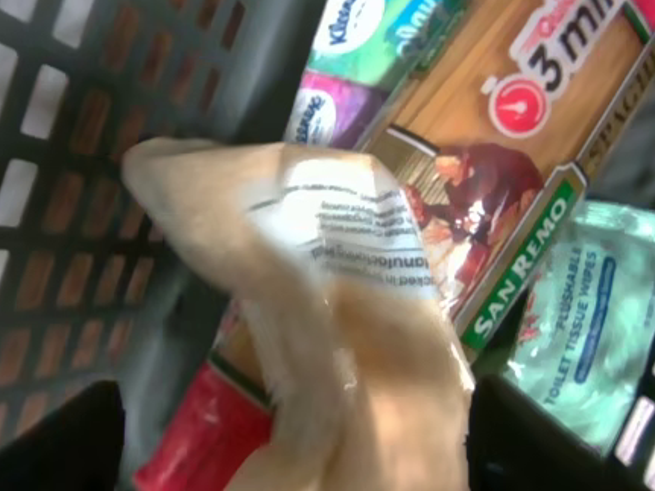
Operator: Should the hand be moved left or right to match up with the green packet seen at [622, 250]?
Robot: Right
Operator: Does the TCP fall short of the green packet seen at [622, 250] after 200 millimeters along its heading? Reply YES or NO.
Robot: NO
